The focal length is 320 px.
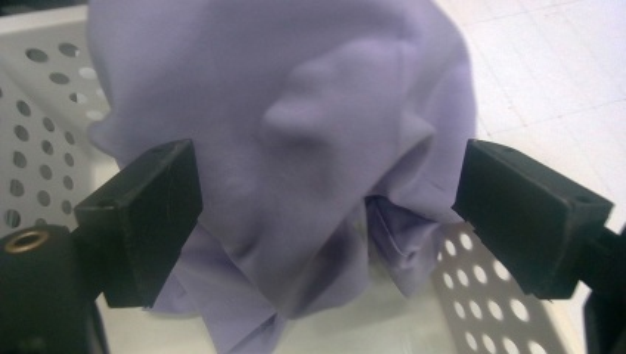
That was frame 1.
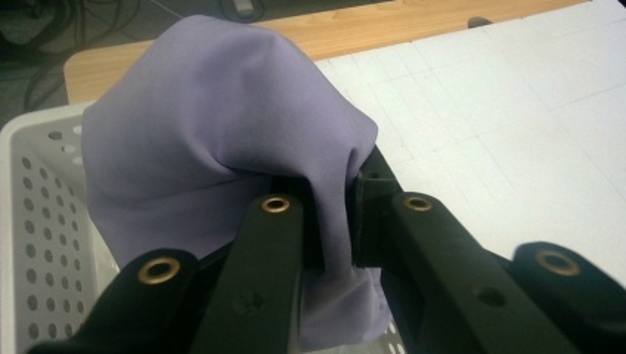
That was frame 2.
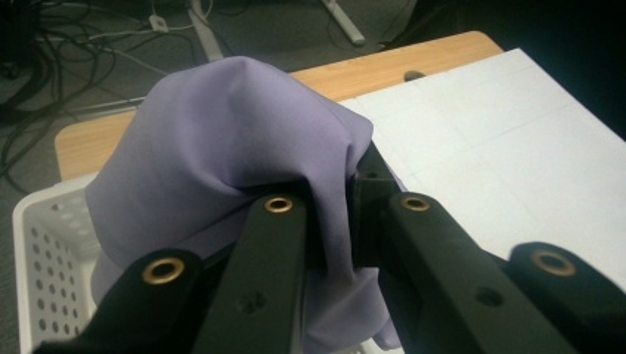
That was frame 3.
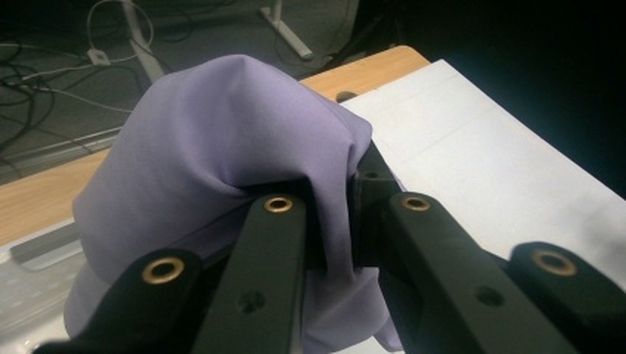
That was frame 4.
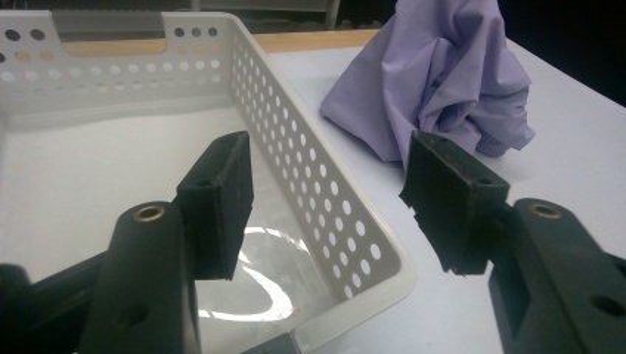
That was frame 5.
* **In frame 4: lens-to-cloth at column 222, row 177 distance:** 3.5 inches.
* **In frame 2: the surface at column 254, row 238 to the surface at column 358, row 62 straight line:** 14.1 inches.
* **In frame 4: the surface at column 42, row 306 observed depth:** 12.4 inches.
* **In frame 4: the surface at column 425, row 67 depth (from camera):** 25.5 inches.
